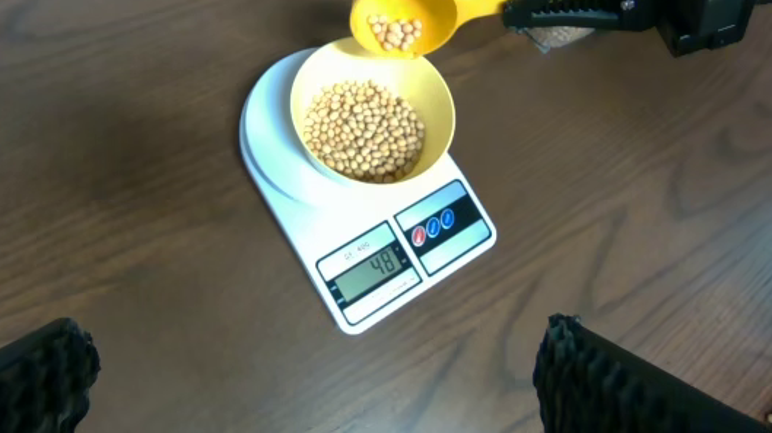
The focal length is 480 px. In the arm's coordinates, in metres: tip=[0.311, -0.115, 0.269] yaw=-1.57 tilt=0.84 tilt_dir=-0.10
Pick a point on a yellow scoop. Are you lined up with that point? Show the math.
Yellow scoop: pixel (403, 10)
Where the gripper would land if it went straight down: (276, 365)
Error right in the picture ≈ 0.064 m
Error up in the picture ≈ 0.204 m
Picture right, in the arm's axes = (cos(yaw), sin(yaw)) = (cos(-1.57), sin(-1.57)) = (0.001, -1.000)
Picture up, in the arm's axes = (-sin(yaw), cos(yaw)) = (1.000, 0.001)
Move = error right × picture right + error up × picture up = 0.064 × (0.001, -1.000) + 0.204 × (1.000, 0.001) = (0.204, -0.064) m
Goal = tip + move = (0.311, -0.115) + (0.204, -0.064) = (0.515, -0.179) m
Length of the move = √(0.204² + (-0.064)²) = 0.214 m
Lined up (within 0.02 m)? 0.214 ≥ 0.02, so no
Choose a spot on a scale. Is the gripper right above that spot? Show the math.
Scale: pixel (304, 217)
Where the gripper would land if it went straight down: (276, 365)
Error right in the picture ≈ 0.015 m
Error up in the picture ≈ 0.106 m
Picture right, in the arm's axes = (cos(yaw), sin(yaw)) = (cos(-1.57), sin(-1.57)) = (0.001, -1.000)
Picture up, in the arm's axes = (-sin(yaw), cos(yaw)) = (1.000, 0.001)
Move = error right × picture right + error up × picture up = 0.015 × (0.001, -1.000) + 0.106 × (1.000, 0.001) = (0.106, -0.015) m
Goal = tip + move = (0.311, -0.115) + (0.106, -0.015) = (0.417, -0.130) m
Length of the move = √(0.106² + (-0.015)²) = 0.107 m
Lined up (within 0.02 m)? 0.107 ≥ 0.02, so no
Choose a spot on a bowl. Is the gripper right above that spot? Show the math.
Bowl: pixel (441, 101)
Where the gripper would land if it went straight down: (276, 365)
Error right in the picture ≈ 0.112 m
Error up in the picture ≈ 0.185 m
Picture right, in the arm's axes = (cos(yaw), sin(yaw)) = (cos(-1.57), sin(-1.57)) = (0.001, -1.000)
Picture up, in the arm's axes = (-sin(yaw), cos(yaw)) = (1.000, 0.001)
Move = error right × picture right + error up × picture up = 0.112 × (0.001, -1.000) + 0.185 × (1.000, 0.001) = (0.185, -0.112) m
Goal = tip + move = (0.311, -0.115) + (0.185, -0.112) = (0.496, -0.227) m
Length of the move = √(0.185² + (-0.112)²) = 0.216 m
Lined up (within 0.02 m)? 0.216 ≥ 0.02, so no
